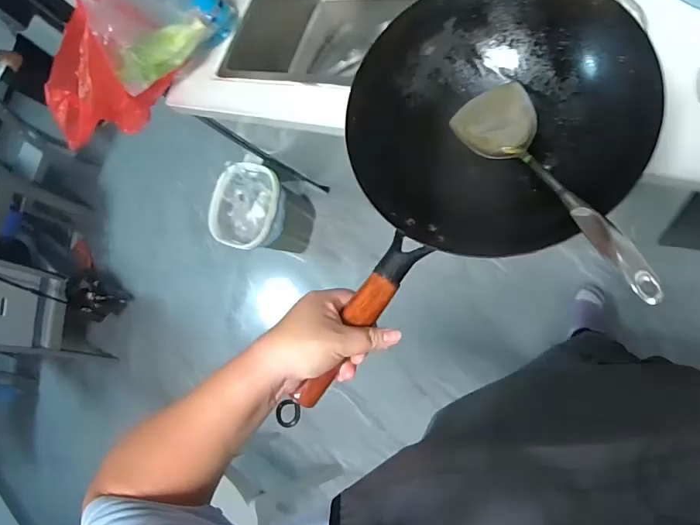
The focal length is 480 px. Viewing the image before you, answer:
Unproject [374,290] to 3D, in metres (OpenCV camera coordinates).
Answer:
(0.022, 0.025, 0.440)

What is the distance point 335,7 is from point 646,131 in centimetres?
112.6

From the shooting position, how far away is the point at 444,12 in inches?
20.40

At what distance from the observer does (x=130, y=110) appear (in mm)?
994

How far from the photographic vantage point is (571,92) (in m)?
0.483

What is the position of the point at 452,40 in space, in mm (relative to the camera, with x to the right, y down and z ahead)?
(119, -275, 536)

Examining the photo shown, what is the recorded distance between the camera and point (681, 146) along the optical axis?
58.9cm

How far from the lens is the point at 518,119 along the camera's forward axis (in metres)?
0.520

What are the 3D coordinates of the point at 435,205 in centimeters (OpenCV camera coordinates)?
(9.1, -6.1, 50.1)

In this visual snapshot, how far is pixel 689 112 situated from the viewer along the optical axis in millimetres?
595

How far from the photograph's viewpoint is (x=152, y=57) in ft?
2.990

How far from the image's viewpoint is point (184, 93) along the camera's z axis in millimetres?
1064

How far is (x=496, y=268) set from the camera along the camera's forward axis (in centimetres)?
140.3
